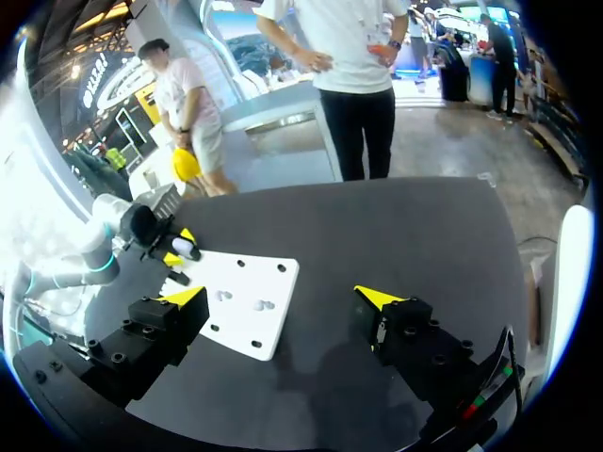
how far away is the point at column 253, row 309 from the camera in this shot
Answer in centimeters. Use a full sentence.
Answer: The depth of the point at column 253, row 309 is 26.8 centimeters.
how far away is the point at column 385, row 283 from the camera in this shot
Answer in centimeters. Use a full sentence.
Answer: The depth of the point at column 385, row 283 is 23.2 centimeters.
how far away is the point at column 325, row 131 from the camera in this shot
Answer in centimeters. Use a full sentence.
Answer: The depth of the point at column 325, row 131 is 95.5 centimeters.
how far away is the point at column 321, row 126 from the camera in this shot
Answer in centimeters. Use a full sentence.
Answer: The depth of the point at column 321, row 126 is 94.2 centimeters.
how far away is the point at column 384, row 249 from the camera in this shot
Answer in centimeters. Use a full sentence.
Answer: The depth of the point at column 384, row 249 is 26.5 centimeters.
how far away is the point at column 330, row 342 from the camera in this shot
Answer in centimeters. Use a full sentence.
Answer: The depth of the point at column 330, row 342 is 21.0 centimeters.
